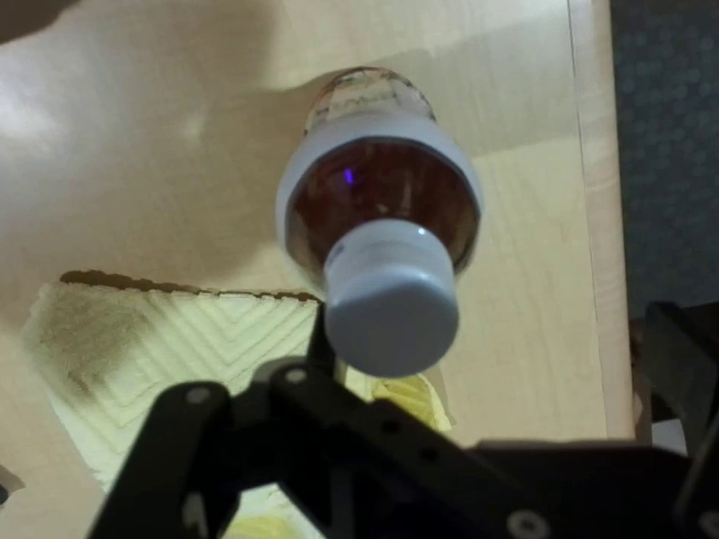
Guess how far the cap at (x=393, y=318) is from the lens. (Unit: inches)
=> 5.2 inches
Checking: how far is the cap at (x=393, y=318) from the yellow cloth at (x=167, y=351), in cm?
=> 25.0 centimetres
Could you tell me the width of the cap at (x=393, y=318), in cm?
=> 3.2 centimetres
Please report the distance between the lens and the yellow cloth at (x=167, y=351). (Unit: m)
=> 0.336 metres
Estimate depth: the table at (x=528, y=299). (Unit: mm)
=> 369 millimetres
